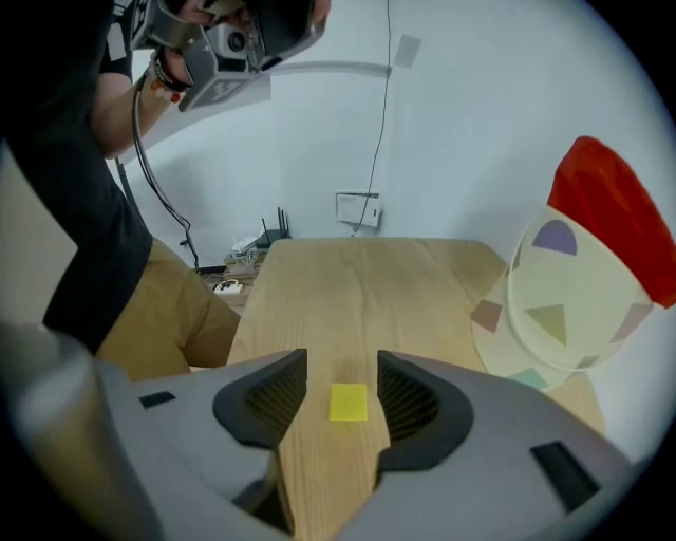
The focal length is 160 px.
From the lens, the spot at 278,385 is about 0.071 metres away.
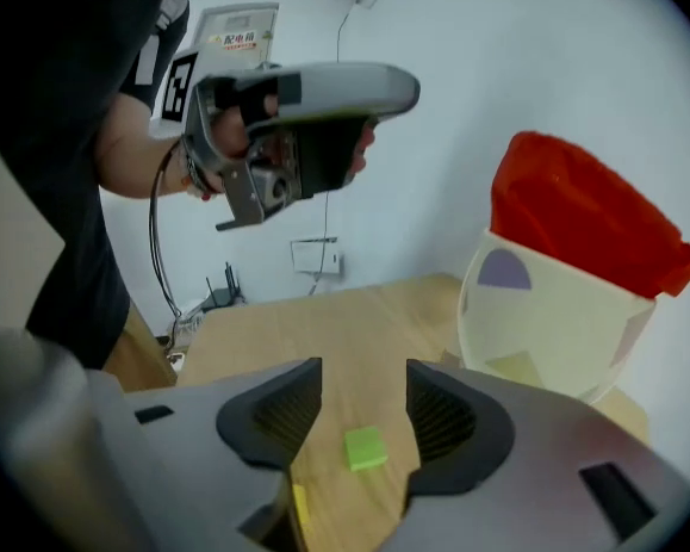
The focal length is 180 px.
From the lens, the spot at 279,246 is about 1.044 metres away.
